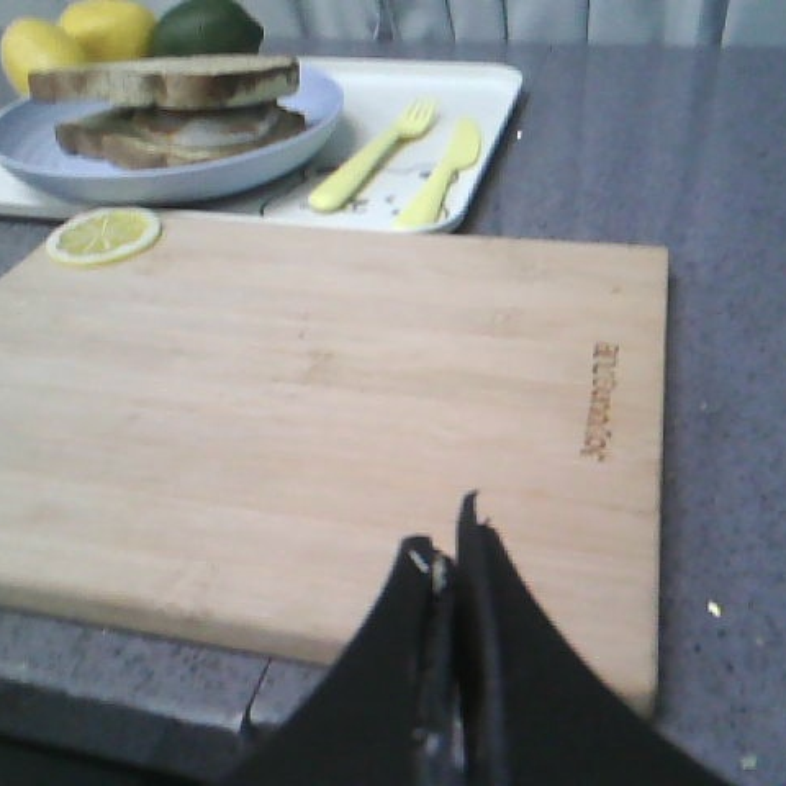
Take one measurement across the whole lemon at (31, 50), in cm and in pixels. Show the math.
Real size ≈ 5.4 cm
Edges: (1, 68), (64, 32)
Size in pixels = √((64 - 1)² + (68 - 32)²) = 73 px
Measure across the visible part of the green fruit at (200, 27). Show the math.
Real size ≈ 7.9 cm
Edges: (156, 27), (261, 27)
Size in pixels = 261 - 156 = 105 px
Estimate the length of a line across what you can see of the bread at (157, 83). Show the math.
Real size ≈ 16.9 cm
Edges: (31, 90), (298, 77)
Size in pixels = √((298 - 31)² + (90 - 77)²) = 267 px
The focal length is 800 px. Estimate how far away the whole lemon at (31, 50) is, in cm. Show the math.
Depth = focal length × real size / size in pixels = 800 × 5.4 / 73 = 59.2 cm
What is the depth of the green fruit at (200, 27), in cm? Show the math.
Depth = focal length × real size / size in pixels = 800 × 7.9 / 105 = 60.2 cm
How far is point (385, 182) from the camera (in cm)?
51.4
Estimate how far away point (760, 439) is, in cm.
31.7
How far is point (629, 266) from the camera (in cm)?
39.1
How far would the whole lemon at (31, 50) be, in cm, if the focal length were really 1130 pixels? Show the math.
Depth = focal length × real size / size in pixels = 1130 × 5.4 / 73 = 83.6 cm
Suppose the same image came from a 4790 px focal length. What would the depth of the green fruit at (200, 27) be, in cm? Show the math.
Depth = focal length × real size / size in pixels = 4790 × 7.9 / 105 = 360.4 cm
